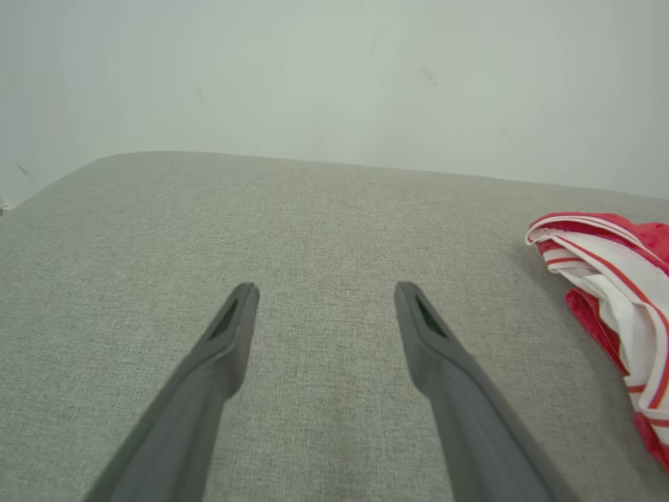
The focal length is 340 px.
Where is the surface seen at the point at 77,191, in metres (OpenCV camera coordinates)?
(-0.273, -0.063, 0.345)

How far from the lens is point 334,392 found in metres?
0.176

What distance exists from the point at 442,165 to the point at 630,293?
1.798ft

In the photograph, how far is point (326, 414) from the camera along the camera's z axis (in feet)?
0.548

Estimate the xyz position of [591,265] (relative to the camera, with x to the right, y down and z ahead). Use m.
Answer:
(0.162, 0.009, 0.224)

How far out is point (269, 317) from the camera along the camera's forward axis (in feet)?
0.683

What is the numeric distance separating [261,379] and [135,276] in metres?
0.124

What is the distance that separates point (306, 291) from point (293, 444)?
3.66 inches

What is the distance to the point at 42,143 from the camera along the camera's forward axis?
0.708m

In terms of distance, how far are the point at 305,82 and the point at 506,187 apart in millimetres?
408

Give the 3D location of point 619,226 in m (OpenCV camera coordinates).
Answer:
(0.181, -0.016, 0.224)

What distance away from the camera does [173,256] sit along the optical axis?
0.250m

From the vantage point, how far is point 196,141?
0.694 m

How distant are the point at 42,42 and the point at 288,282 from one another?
0.754 metres

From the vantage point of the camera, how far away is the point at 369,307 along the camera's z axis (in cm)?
21.9

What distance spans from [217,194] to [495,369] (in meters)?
0.274

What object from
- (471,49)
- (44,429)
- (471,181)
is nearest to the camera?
(44,429)

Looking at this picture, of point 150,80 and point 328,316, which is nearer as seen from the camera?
point 328,316

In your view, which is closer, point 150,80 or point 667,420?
point 667,420

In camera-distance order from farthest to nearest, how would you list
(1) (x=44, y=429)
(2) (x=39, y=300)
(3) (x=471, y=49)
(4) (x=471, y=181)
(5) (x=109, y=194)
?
(3) (x=471, y=49), (4) (x=471, y=181), (5) (x=109, y=194), (2) (x=39, y=300), (1) (x=44, y=429)

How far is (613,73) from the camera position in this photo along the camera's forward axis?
1.980ft

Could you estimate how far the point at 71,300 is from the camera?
21.3 centimetres

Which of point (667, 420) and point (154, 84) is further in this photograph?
point (154, 84)
